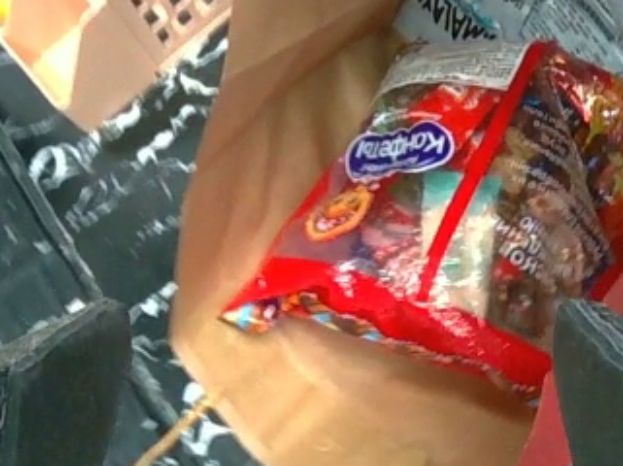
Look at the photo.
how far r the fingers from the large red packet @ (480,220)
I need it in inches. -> 8.0 in.
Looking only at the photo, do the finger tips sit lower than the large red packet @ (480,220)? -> Yes.
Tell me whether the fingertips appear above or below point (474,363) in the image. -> Above.
